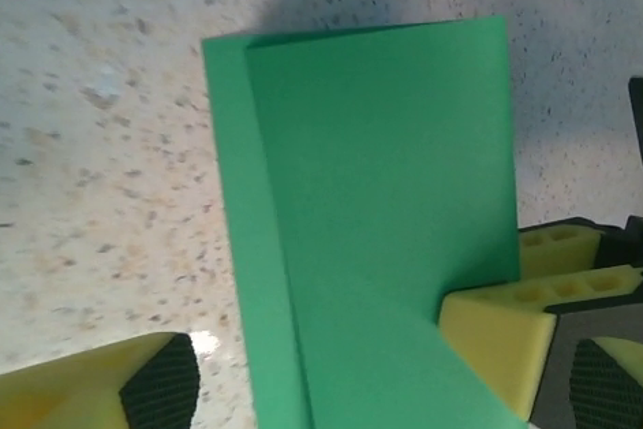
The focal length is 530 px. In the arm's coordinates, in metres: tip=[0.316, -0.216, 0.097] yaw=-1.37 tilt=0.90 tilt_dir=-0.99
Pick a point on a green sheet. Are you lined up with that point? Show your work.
Green sheet: pixel (366, 141)
Going straight down, the gripper lands at: (154, 251)
Offset right in the picture: about 0.049 m
Offset up in the picture: about 0.029 m
Picture right, in the arm's axes = (cos(yaw), sin(yaw)) = (cos(-1.37), sin(-1.37)) = (0.199, -0.980)
Picture up, in the arm's axes = (-sin(yaw), cos(yaw)) = (0.980, 0.199)
Move = offset right * picture right + offset up * picture up = 0.049 * (0.199, -0.980) + 0.029 * (0.980, 0.199) = (0.038, -0.042) m
Target = tip + move = (0.316, -0.216) + (0.038, -0.042) = (0.354, -0.258) m
Distance to move = sqrt(0.038^2 + (-0.042)^2) = 0.057 m
Lined up (within 0.02 m)? 0.057 >= 0.02, so no
